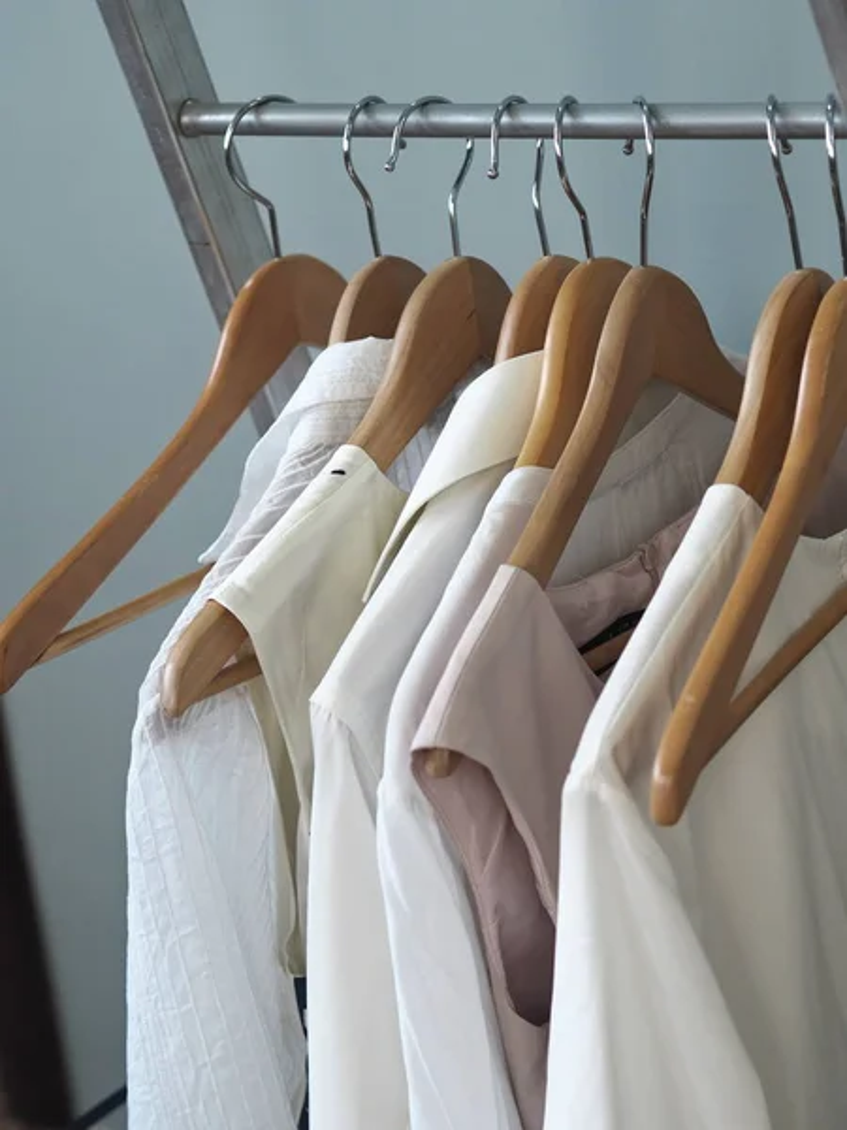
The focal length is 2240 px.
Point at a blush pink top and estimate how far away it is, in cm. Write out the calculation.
Position in the image: (522, 769)
Edge pixels: (527, 1125), (550, 588)
Size in the image = sqrt((550 - 527)^2 + (1125 - 588)^2) = 537 px
Real size: about 24.4 cm
Distance from the camera = focal length * real size / size in the image = 2240 * 24.4 / 537 = 101.8 cm
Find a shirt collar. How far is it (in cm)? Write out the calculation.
Position in the image: (473, 439)
Edge pixels: (366, 597), (543, 351)
Size in the image = sqrt((543 - 366)^2 + (597 - 351)^2) = 303 px
Real size: about 15.0 cm
Distance from the camera = focal length * real size / size in the image = 2240 * 15.0 / 303 = 110.9 cm
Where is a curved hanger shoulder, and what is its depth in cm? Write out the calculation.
Position in the image: (383, 432)
Edge pixels: (168, 710), (492, 270)
Size in the image = sqrt((492 - 168)^2 + (710 - 270)^2) = 546 px
Real size: about 28.7 cm
Distance from the camera = focal length * real size / size in the image = 2240 * 28.7 / 546 = 117.7 cm
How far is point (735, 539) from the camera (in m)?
1.002
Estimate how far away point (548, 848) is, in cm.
102.0
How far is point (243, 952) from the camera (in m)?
1.168
